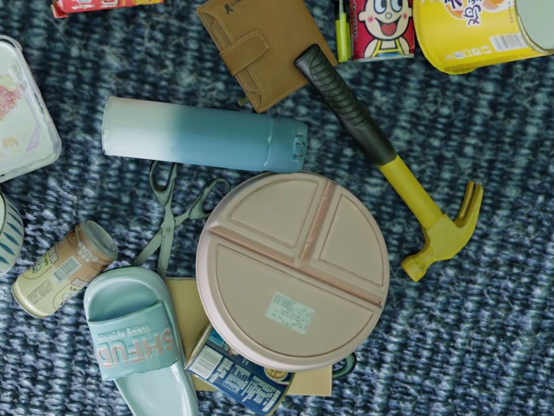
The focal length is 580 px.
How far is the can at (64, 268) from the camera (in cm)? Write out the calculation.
Edges: (22, 308), (107, 232)
Real size parallel to the image plane ≈ 13.0 cm
Apparent size = √((107 - 22)² + (308 - 232)²) = 114 px
Depth = focal length × real size / apparent size = 580 × 13.0 / 114 = 66.1 cm
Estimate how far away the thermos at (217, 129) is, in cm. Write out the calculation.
Edges: (102, 125), (307, 147)
Real size parallel to the image plane ≈ 22.4 cm
Apparent size = √((307 - 102)² + (147 - 125)²) = 206 px
Depth = focal length × real size / apparent size = 580 × 22.4 / 206 = 63.1 cm
